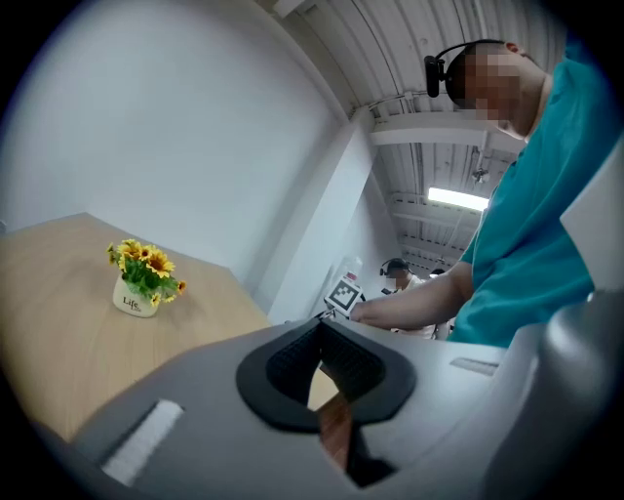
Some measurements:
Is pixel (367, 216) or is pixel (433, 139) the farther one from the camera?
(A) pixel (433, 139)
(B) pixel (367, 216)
(B) pixel (367, 216)

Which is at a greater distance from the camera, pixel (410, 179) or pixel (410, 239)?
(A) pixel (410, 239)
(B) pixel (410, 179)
(A) pixel (410, 239)

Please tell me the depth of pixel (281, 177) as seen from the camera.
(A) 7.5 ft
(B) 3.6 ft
(B) 3.6 ft

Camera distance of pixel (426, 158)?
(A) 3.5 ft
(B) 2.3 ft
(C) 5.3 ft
(C) 5.3 ft

